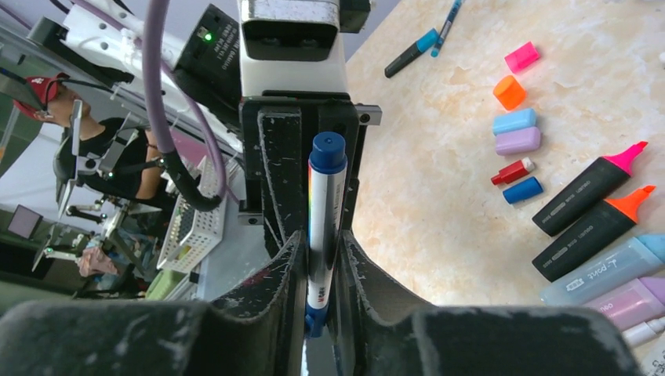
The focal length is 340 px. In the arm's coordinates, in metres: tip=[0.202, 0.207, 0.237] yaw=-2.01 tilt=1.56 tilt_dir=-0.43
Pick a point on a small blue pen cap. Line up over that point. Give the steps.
Small blue pen cap: pixel (520, 192)
Spot straight below the gripper: (530, 340)
Error right in the picture ~ 0.042 m (as if seen from straight overhead; perspective puts the point's pixel left of the landing spot)
Error up in the picture ~ 0.122 m
Picture right, in the arm's axes = (cos(yaw), sin(yaw)) = (cos(-2.01), sin(-2.01)) = (-0.425, -0.905)
Picture up, in the arm's axes = (-sin(yaw), cos(yaw)) = (0.905, -0.425)
Move = error right * picture right + error up * picture up = 0.042 * (-0.425, -0.905) + 0.122 * (0.905, -0.425) = (0.093, -0.090) m
New position = tip + move = (0.202, 0.207) + (0.093, -0.090) = (0.295, 0.117) m
Length of the move = sqrt(0.093**2 + (-0.090)**2) = 0.129 m
Lined up before moving (within 0.02 m)? 0.129 >= 0.02, so no
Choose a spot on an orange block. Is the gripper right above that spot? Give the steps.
Orange block: pixel (509, 90)
Spot straight below the gripper: (530, 340)
Error right in the picture ~ 0.077 m (as if seen from straight overhead; perspective puts the point's pixel left of the landing spot)
Error up in the picture ~ 0.233 m
Picture right, in the arm's axes = (cos(yaw), sin(yaw)) = (cos(-2.01), sin(-2.01)) = (-0.425, -0.905)
Picture up, in the arm's axes = (-sin(yaw), cos(yaw)) = (0.905, -0.425)
Move = error right * picture right + error up * picture up = 0.077 * (-0.425, -0.905) + 0.233 * (0.905, -0.425) = (0.178, -0.169) m
New position = tip + move = (0.202, 0.207) + (0.178, -0.169) = (0.380, 0.038) m
Length of the move = sqrt(0.178**2 + (-0.169)**2) = 0.245 m
Lined up (within 0.02 m)? 0.245 >= 0.02, so no
